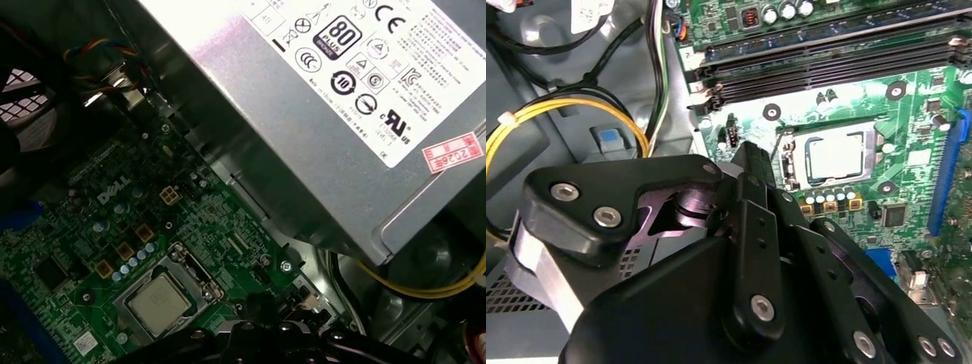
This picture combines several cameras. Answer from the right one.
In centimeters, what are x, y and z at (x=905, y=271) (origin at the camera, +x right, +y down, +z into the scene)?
(15.2, 7.8, 25.3)

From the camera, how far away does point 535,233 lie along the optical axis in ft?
0.227

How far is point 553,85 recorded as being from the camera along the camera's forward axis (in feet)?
0.660

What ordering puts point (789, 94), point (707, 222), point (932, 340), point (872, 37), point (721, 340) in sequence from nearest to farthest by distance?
point (721, 340), point (932, 340), point (707, 222), point (872, 37), point (789, 94)

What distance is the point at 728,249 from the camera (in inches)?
3.37

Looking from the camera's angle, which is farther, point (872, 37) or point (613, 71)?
point (613, 71)

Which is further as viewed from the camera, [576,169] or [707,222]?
[707,222]

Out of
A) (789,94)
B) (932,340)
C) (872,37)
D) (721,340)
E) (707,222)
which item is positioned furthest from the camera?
(789,94)

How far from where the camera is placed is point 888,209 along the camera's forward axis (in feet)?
0.766

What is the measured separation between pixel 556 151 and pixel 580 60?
0.237 feet

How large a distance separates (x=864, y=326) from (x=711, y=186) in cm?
6.4

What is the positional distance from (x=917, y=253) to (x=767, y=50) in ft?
0.745

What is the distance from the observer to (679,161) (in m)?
0.109

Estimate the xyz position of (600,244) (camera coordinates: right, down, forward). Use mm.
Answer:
(-29, 14, 67)

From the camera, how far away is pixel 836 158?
205 mm

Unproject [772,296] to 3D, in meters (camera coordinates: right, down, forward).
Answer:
(0.010, 0.026, 0.068)

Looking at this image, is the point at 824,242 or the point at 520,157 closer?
the point at 824,242

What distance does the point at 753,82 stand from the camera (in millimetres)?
180

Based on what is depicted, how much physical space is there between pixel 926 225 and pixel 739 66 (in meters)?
0.198

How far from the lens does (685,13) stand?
164mm

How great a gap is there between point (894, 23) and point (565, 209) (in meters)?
0.152

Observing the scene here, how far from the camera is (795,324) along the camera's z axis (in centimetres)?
7.2
